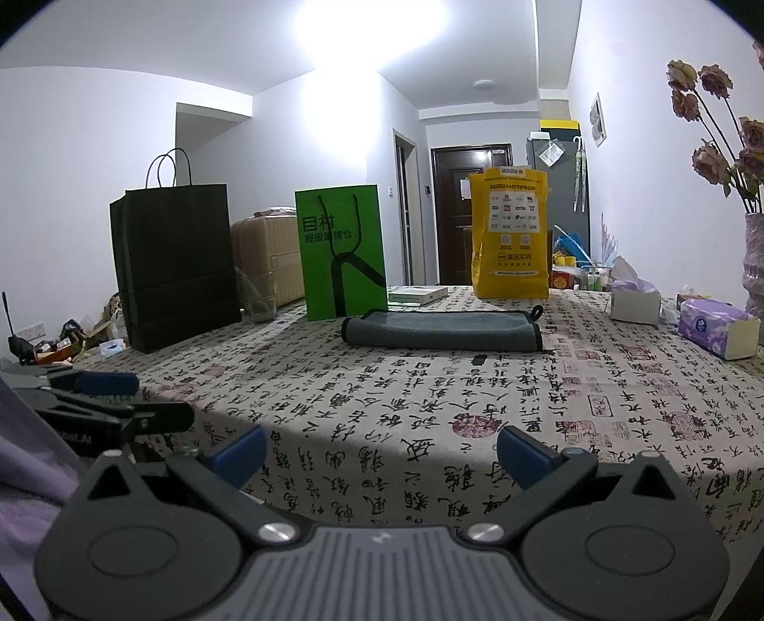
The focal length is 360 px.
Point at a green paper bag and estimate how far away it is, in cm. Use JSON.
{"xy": [338, 220], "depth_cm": 68.7}
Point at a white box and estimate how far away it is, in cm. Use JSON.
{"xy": [635, 307], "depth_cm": 54.4}
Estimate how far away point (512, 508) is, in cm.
6.3
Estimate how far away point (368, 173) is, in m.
3.079
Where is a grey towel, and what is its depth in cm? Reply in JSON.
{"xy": [481, 330], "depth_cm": 48.1}
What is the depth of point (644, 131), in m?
1.053
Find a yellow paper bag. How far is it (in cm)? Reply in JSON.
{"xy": [507, 197], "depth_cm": 70.9}
